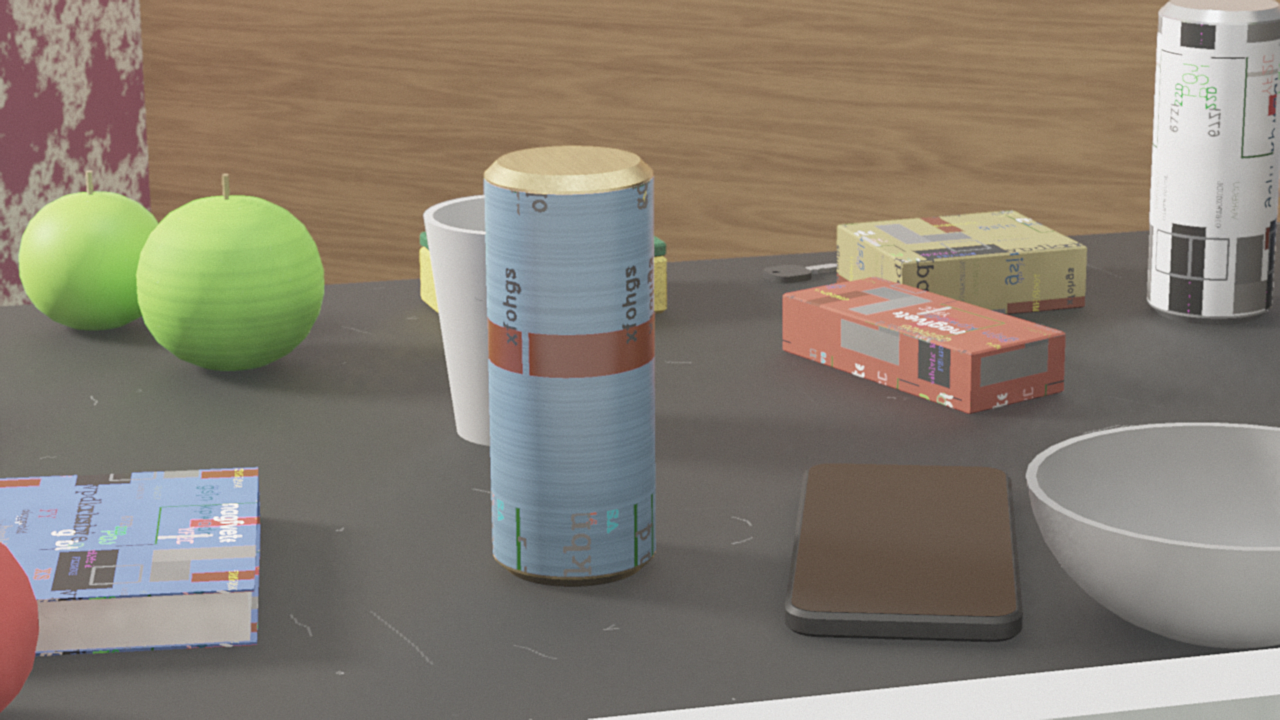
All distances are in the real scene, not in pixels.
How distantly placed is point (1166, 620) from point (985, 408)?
0.852 feet

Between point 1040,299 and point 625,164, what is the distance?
0.39 m

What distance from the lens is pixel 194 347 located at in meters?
1.12

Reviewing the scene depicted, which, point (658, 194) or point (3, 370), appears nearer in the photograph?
point (3, 370)

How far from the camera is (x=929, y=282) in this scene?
120.1 cm

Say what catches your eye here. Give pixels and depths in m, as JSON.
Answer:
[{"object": "box", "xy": [924, 344], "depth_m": 1.091}, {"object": "phone", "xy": [905, 554], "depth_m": 0.902}]

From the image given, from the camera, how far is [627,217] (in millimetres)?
870

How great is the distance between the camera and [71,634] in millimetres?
847

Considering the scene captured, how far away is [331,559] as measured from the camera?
926 mm

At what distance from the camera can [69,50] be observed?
4928mm

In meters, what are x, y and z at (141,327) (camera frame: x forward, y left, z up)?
(1.209, 0.214, 0.014)

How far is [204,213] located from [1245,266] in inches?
17.11

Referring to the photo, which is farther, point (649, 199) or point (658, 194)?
point (658, 194)

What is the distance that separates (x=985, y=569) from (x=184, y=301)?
1.222ft

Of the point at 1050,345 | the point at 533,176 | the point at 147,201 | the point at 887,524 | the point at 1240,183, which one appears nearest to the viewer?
the point at 533,176

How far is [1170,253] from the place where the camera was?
1.20 meters

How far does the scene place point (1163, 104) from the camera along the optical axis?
1.19 m

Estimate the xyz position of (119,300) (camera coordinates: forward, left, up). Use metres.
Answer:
(1.181, 0.218, 0.025)
